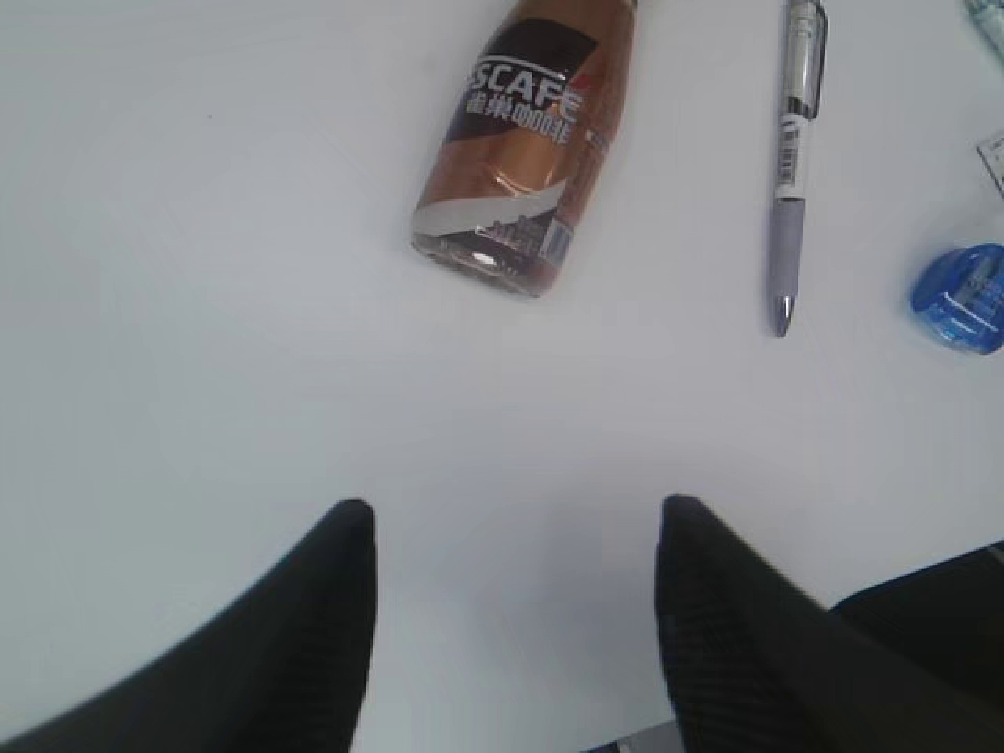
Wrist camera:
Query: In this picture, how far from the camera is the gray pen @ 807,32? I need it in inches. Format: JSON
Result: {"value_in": 12.2}
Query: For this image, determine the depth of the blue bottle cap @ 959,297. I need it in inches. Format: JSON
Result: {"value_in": 12.1}
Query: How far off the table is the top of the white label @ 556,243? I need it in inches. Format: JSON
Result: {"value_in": 2.0}
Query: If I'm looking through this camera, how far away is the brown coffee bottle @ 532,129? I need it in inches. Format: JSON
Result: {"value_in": 10.2}
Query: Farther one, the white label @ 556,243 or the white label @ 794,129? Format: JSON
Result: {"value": "white label @ 794,129"}
